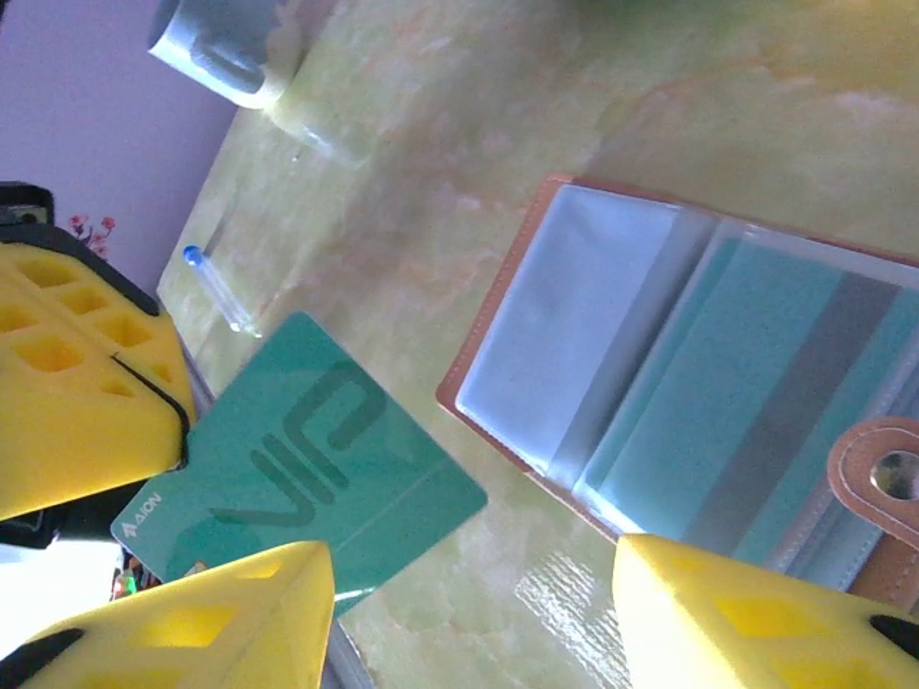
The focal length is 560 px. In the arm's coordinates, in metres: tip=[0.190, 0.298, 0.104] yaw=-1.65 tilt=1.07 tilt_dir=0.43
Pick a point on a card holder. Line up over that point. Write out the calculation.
Card holder: at (575, 330)
Spot straight below the gripper: (694, 576)
Error right in the picture ≈ -0.021 m
Error up in the picture ≈ 0.079 m
Picture right, in the arm's axes = (cos(yaw), sin(yaw)) = (cos(-1.65), sin(-1.65)) = (-0.079, -0.997)
Picture up, in the arm's axes = (-sin(yaw), cos(yaw)) = (0.997, -0.079)
Move = error right × picture right + error up × picture up = -0.021 × (-0.079, -0.997) + 0.079 × (0.997, -0.079) = (0.080, 0.015) m
Goal = tip + move = (0.190, 0.298) + (0.080, 0.015) = (0.270, 0.313) m
Length of the move = √(0.080² + 0.015²) = 0.081 m
Lined up before moving (within 0.02 m)? 0.081 ≥ 0.02, so no
